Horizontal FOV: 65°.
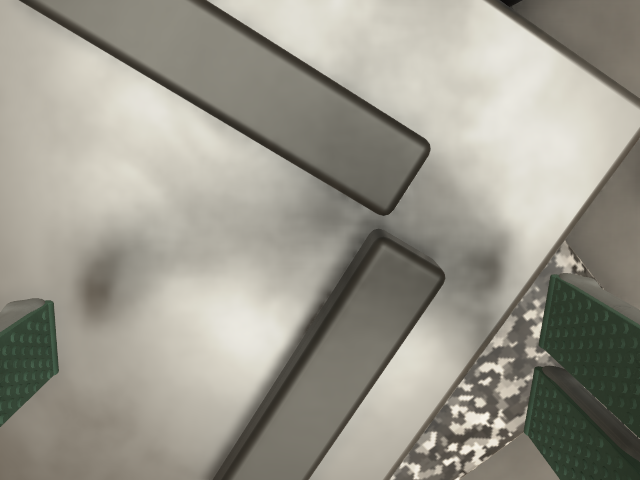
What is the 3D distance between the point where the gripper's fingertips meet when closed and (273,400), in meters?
0.031

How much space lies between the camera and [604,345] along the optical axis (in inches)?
5.43

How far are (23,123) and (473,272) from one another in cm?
17.6

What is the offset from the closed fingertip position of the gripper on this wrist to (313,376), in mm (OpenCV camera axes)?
(4, 14, 12)

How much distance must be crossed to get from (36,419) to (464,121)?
0.209 meters

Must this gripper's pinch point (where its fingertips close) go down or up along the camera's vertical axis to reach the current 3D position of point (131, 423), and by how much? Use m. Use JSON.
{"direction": "down", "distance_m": 0.040}

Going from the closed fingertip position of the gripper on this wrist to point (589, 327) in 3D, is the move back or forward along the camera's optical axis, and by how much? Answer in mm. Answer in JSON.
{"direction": "back", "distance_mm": 28}

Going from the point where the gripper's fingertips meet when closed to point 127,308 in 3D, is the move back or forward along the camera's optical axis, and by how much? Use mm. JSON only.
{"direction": "forward", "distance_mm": 25}

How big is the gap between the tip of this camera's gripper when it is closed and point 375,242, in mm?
44

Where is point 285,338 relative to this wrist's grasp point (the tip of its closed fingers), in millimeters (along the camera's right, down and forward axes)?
(-7, 3, 29)

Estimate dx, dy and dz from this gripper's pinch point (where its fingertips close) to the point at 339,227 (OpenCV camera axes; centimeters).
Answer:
(1.4, -4.1, 1.9)

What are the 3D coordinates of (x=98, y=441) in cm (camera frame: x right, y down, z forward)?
(-9.3, 8.5, 21.1)

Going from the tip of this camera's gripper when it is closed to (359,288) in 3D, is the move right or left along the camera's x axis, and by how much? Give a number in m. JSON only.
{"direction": "right", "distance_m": 0.021}

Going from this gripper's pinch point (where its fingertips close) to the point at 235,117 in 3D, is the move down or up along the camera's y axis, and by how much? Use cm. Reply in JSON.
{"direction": "up", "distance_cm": 7.6}

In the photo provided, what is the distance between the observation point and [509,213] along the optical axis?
0.191 meters

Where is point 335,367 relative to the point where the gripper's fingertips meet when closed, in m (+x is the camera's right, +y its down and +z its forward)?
(0.012, 0.010, 0.011)

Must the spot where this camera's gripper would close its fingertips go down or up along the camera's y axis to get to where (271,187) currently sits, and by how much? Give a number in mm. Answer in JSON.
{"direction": "up", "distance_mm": 56}

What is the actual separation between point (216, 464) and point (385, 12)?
0.631 ft

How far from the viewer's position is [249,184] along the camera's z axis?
0.186m

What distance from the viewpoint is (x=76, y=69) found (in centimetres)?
17.4
